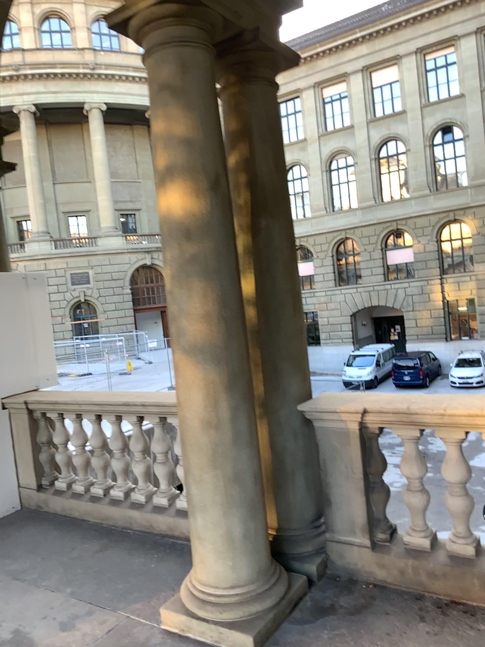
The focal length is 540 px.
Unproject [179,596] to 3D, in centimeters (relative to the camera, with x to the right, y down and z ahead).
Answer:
(-32, 146, 279)

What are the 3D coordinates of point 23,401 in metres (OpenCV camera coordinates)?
(-1.88, 0.74, 4.61)

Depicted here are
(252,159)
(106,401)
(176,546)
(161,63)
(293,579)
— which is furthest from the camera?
(106,401)

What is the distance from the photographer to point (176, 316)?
267cm

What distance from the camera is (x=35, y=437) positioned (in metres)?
4.66

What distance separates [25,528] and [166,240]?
2900 millimetres

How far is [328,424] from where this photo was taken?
3037 millimetres

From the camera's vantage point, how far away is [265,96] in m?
3.19

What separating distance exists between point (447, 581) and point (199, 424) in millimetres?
1510

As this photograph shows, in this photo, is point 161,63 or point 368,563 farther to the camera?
point 368,563

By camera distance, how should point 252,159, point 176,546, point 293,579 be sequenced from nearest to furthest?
point 293,579 < point 252,159 < point 176,546

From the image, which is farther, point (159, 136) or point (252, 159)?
point (252, 159)

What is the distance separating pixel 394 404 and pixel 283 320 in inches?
31.1

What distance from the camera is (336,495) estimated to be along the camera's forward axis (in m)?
3.08

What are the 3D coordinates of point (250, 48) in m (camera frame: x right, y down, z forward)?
(0.05, -1.51, 3.02)

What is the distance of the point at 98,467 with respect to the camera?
4.33 m

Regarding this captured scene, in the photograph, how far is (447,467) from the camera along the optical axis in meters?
2.76

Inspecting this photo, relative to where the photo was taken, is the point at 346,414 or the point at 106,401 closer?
the point at 346,414

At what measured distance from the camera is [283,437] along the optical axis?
10.5 feet

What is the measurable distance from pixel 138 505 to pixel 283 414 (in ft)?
5.21

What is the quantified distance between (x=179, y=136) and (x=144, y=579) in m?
2.56

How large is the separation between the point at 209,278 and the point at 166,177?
0.54 meters

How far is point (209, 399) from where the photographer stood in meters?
2.64
